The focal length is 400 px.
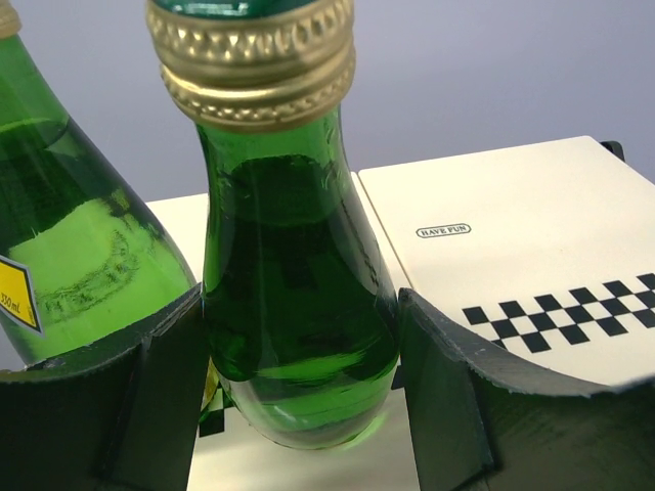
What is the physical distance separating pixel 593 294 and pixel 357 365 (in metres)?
0.201

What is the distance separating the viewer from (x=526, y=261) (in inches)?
10.51

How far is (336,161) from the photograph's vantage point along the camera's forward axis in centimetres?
8.9

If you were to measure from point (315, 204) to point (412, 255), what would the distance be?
195 mm

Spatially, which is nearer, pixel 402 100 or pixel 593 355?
pixel 593 355

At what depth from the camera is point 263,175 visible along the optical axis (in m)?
0.082

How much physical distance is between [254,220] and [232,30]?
0.039 metres

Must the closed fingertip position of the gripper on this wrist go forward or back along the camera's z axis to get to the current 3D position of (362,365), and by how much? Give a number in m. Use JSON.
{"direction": "back", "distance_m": 0.029}

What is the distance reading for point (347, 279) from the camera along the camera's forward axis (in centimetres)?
10.6

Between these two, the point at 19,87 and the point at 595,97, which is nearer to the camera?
the point at 19,87

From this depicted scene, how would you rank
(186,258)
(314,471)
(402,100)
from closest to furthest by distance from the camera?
(314,471)
(186,258)
(402,100)

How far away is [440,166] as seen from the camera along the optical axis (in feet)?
1.148

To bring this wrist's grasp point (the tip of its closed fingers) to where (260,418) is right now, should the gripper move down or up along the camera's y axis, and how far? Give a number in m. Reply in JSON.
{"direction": "down", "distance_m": 0.039}

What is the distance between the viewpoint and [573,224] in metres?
0.291

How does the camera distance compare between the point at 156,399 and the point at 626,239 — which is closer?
the point at 156,399

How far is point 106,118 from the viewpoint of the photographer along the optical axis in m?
0.384

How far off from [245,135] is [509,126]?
1.554ft

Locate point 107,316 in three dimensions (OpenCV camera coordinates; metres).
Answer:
(-0.075, 0.023, 0.136)

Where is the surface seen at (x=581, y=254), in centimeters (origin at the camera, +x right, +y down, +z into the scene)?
(17.4, 0.4, 27.0)

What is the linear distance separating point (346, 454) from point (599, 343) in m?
0.154

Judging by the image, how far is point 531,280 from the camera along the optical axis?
0.838 feet

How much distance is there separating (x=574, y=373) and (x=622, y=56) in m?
0.405

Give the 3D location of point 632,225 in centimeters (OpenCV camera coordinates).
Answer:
(22.3, -1.6, 28.7)

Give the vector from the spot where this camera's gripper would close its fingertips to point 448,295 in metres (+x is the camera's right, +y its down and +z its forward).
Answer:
(0.082, 0.012, 0.100)

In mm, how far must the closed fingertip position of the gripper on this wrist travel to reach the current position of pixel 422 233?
162

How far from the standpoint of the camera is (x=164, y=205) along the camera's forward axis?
31.9 centimetres

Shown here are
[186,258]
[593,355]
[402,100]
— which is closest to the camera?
[593,355]
